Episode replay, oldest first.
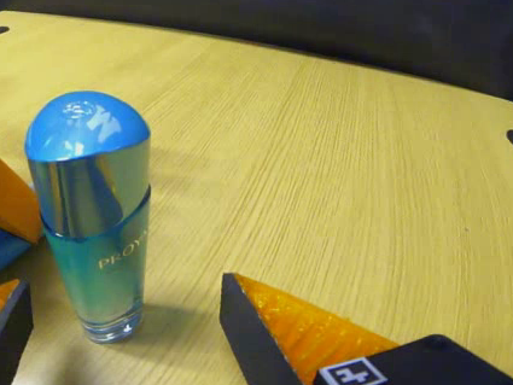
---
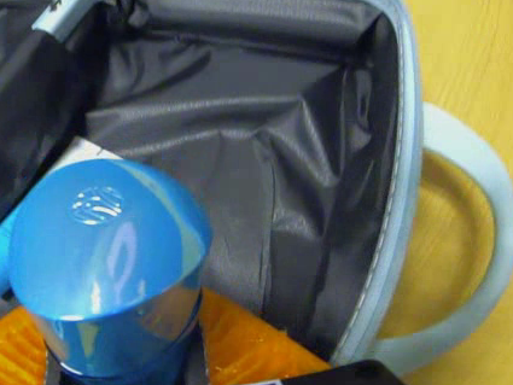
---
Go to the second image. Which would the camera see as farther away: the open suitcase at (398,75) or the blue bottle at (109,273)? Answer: open suitcase
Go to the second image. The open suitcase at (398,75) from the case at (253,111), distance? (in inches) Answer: 3.9
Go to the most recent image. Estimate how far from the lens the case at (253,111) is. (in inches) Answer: 9.5
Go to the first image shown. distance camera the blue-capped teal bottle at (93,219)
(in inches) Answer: 4.1
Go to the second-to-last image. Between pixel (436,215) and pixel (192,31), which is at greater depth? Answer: pixel (192,31)
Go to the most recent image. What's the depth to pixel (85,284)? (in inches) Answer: 2.5
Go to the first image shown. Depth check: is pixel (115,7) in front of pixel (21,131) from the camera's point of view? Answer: No
